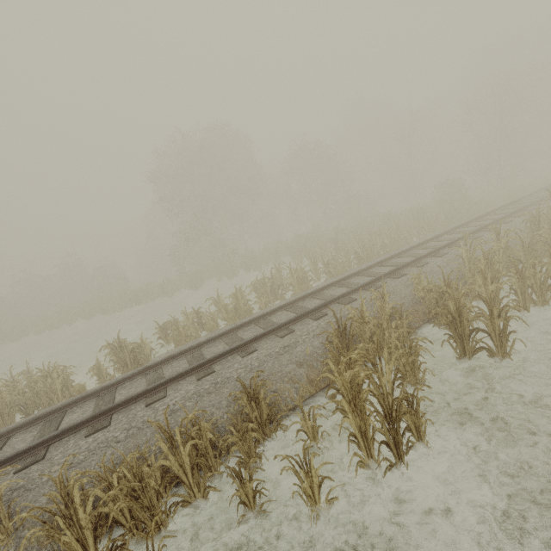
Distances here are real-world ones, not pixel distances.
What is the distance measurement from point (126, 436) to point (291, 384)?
356cm

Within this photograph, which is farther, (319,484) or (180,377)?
(180,377)

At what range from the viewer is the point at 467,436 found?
178 inches

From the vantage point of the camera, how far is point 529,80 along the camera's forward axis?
97.9ft

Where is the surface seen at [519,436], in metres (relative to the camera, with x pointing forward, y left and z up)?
(4.26, -3.77, -2.49)

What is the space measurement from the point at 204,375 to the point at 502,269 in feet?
32.7

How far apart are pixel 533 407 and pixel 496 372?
1029mm

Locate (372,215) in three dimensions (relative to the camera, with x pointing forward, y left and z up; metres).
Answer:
(26.44, -9.29, 5.74)

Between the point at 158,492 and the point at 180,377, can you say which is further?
the point at 180,377

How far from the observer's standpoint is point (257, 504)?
449 centimetres

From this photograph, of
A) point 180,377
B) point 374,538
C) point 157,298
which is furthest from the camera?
point 157,298

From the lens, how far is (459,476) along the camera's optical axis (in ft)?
13.1

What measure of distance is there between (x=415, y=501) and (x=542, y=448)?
2042 mm

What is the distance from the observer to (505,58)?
1344 inches

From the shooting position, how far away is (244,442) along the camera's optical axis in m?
4.72

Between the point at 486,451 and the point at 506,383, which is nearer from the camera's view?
the point at 486,451

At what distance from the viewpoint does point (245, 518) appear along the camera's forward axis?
4332 mm

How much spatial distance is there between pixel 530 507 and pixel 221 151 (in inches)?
1200

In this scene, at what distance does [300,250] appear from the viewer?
21703 mm

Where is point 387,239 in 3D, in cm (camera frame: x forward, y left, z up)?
(1538, -627, 199)

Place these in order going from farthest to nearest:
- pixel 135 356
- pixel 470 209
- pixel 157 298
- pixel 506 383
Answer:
pixel 157 298 → pixel 470 209 → pixel 135 356 → pixel 506 383
